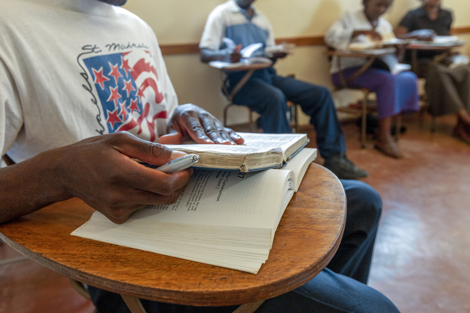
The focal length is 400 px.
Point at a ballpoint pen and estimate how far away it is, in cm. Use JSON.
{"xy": [179, 163], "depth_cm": 50.3}
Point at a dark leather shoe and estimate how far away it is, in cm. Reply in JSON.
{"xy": [344, 167], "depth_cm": 206.5}
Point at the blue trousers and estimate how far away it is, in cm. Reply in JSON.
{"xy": [322, 286], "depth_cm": 58.7}
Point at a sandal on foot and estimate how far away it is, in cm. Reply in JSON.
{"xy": [389, 150], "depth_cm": 249.3}
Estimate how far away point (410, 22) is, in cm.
314.6
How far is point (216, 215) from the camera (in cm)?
52.7
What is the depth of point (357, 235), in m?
0.773
